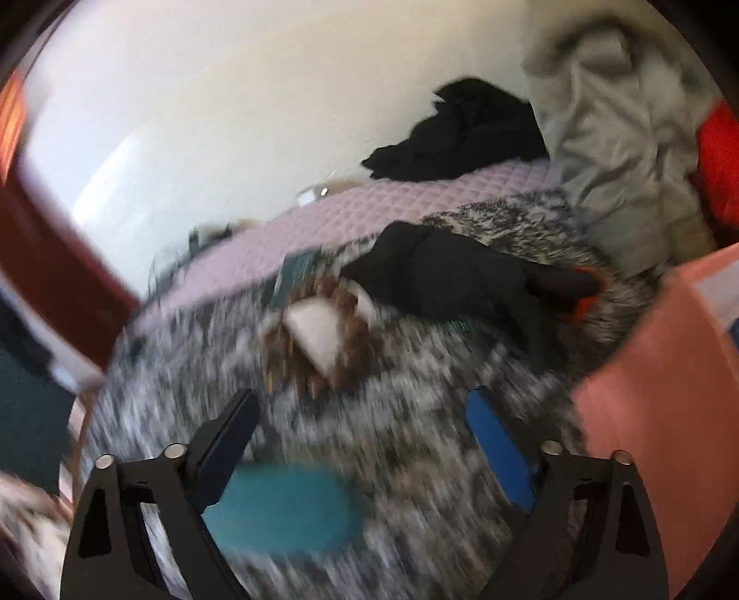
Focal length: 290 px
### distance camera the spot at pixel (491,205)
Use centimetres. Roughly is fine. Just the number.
27

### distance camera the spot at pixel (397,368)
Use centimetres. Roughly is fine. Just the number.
21

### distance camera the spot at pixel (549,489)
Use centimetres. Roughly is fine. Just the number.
5

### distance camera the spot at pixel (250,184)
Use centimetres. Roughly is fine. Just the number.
49

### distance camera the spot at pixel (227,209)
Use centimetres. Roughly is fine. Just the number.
53

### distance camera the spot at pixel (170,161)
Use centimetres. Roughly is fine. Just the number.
42

